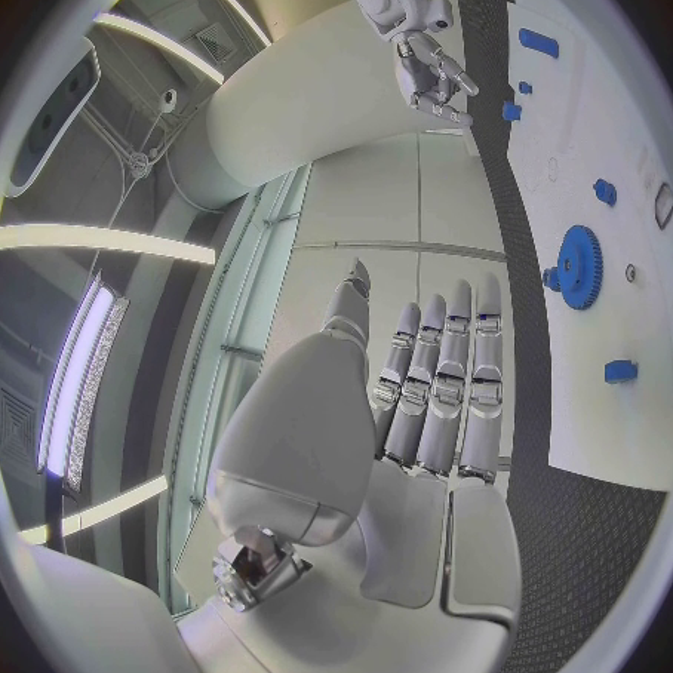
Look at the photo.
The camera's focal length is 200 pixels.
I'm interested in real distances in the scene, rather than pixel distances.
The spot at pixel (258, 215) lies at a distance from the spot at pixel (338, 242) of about 1.1 meters.
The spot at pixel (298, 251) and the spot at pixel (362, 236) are 0.6 meters apart.
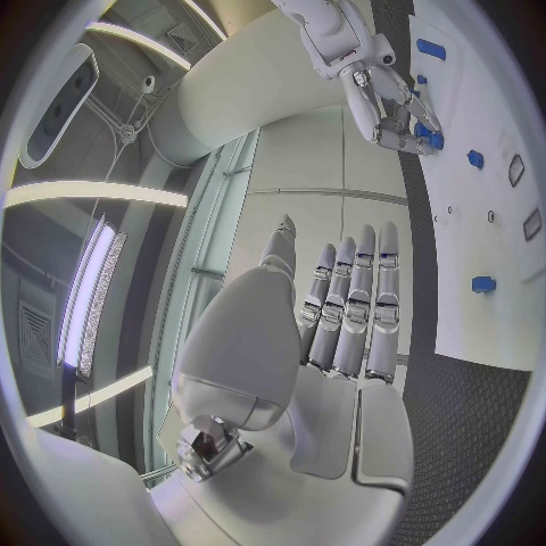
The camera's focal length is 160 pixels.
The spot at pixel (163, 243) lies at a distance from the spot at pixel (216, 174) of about 1.0 meters.
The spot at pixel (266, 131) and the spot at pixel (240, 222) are 1.1 meters apart.
